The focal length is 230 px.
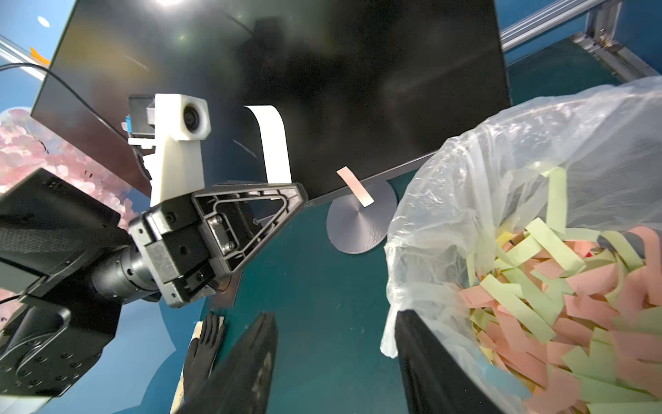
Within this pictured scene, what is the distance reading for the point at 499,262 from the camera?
0.988 ft

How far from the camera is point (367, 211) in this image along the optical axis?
56.8 cm

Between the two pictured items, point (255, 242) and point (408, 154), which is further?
point (408, 154)

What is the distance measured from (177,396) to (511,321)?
78.2 centimetres

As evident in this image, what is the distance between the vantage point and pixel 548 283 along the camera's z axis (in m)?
0.263

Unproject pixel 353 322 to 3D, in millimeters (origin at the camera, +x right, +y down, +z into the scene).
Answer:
(46, 238, 472)

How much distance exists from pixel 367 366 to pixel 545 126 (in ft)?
1.396

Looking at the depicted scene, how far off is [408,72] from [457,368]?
0.830 ft

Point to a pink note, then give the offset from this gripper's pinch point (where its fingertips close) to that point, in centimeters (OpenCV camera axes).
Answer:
(355, 186), offset (3.9, -6.5, 26.9)

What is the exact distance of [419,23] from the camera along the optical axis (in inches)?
8.48

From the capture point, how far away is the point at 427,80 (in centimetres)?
25.0

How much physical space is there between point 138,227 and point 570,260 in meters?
0.421

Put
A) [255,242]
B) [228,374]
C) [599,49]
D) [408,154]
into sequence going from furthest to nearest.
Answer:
[599,49] > [408,154] > [255,242] > [228,374]

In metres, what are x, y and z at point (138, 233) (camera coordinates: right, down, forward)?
(-0.133, 0.024, 0.160)

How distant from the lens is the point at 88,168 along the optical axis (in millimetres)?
484

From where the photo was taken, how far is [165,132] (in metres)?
0.171

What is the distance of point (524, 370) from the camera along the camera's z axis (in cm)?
24.2

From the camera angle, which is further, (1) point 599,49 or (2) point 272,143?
(1) point 599,49
